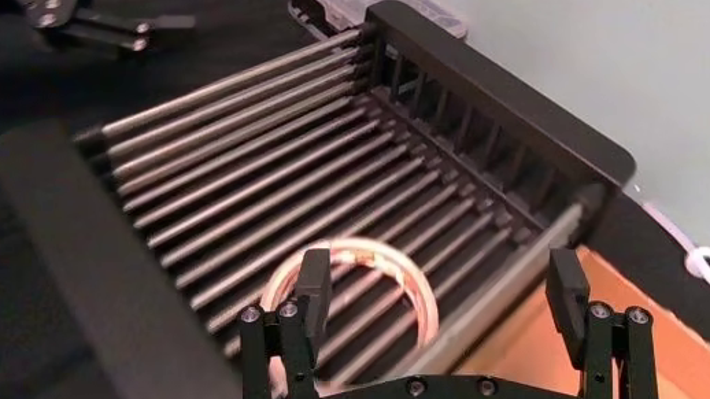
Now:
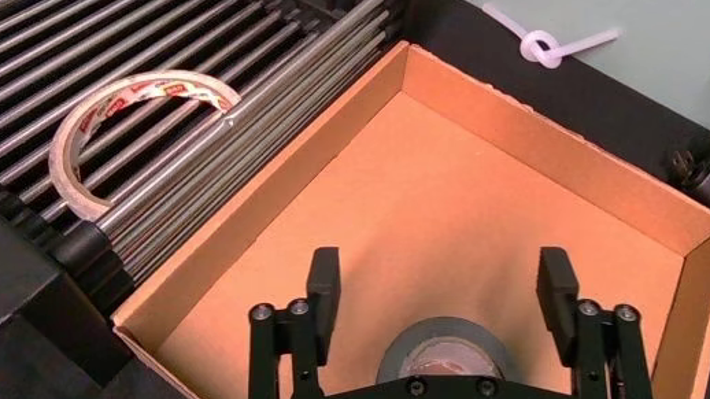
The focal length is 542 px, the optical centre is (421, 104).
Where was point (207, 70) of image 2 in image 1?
[389, 239]
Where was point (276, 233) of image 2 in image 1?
out of view
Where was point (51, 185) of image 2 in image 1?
hidden
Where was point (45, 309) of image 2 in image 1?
out of view
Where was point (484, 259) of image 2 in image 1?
out of view
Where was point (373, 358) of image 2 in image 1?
out of view
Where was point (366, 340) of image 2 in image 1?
out of view
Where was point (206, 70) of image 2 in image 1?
[388, 239]
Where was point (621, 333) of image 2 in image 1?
on the gripper
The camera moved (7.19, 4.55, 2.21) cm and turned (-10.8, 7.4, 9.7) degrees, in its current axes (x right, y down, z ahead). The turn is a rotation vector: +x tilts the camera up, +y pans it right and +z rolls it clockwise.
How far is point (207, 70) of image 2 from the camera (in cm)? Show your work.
Same point in image 1: (389, 239)
Lens distortion: small
With the camera's turn undone = (389, 239) rotated by (10.8, -7.4, -9.7) degrees = (334, 145)
Parallax in x = 334 - 207 = 127 px
Pixels from centre = 334 - 421 = -87 px
Depth = (focal length × move right - pixels from centre × move ahead) / parallax = (542 × 7.19 - (-87) × 2.21) / 127 = (3896.98 - (-192.27)) / 127 = 4089.25 / 127 = 32.2 cm
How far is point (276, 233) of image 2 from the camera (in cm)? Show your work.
Same point in image 1: out of view, so can't triangulate
Depth by eye ≈ 26.5 cm
